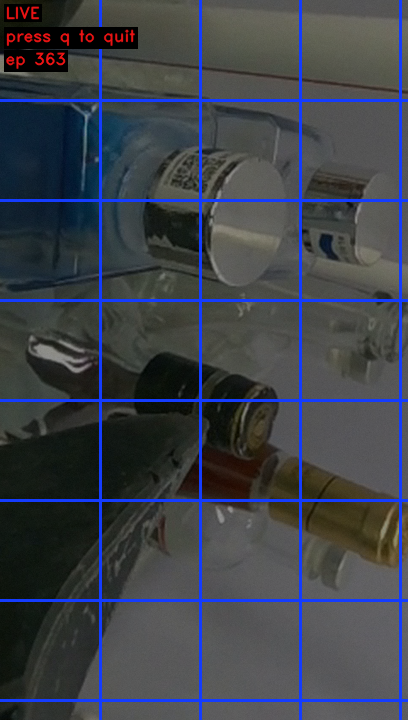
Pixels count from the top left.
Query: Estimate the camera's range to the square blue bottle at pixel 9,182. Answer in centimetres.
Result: 20.6
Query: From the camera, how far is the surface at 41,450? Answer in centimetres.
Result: 13.3
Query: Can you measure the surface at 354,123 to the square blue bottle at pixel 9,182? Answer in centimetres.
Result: 42.0
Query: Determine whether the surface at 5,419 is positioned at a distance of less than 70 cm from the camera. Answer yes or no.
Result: Yes.
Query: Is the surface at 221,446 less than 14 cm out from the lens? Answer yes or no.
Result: No.
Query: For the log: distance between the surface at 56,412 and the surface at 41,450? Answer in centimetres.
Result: 19.5
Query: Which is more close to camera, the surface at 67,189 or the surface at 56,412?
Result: surface at 67,189
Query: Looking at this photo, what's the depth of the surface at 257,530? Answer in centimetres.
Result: 57.5
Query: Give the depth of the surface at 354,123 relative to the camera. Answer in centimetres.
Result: 56.2
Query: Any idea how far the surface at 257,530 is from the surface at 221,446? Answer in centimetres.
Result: 30.6
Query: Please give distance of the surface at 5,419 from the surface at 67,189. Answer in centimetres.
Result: 16.8
